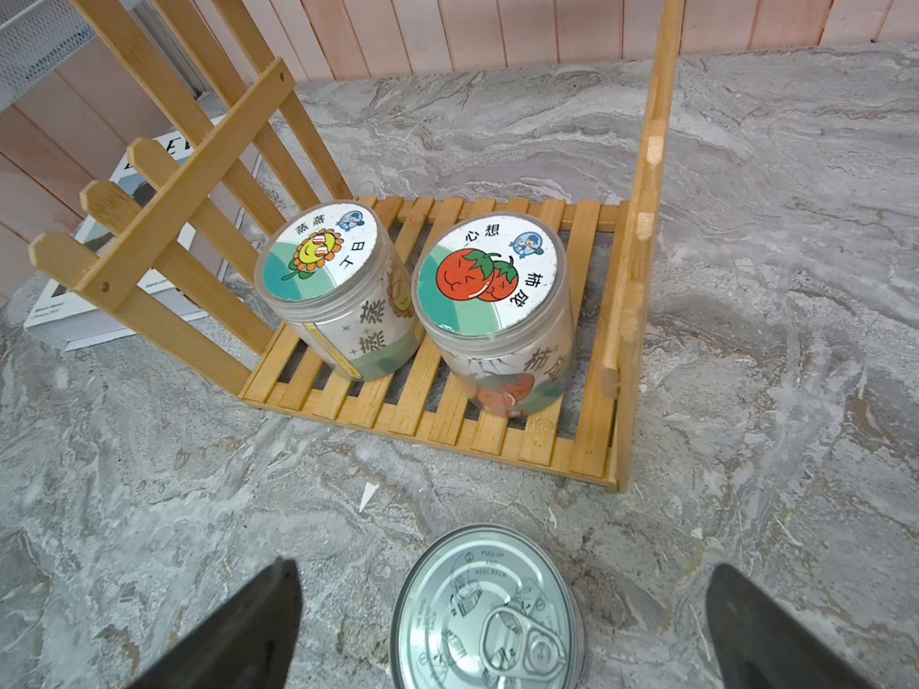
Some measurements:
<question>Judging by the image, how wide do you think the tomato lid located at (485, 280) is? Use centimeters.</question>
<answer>Just about 7.8 cm.</answer>
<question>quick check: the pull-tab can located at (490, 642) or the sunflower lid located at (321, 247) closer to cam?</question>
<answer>The pull-tab can is closer.</answer>
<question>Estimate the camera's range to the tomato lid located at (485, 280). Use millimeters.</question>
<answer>Maybe 227 mm.</answer>
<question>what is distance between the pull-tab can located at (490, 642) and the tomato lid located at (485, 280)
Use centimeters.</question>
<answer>Looks like 15.1 cm.</answer>
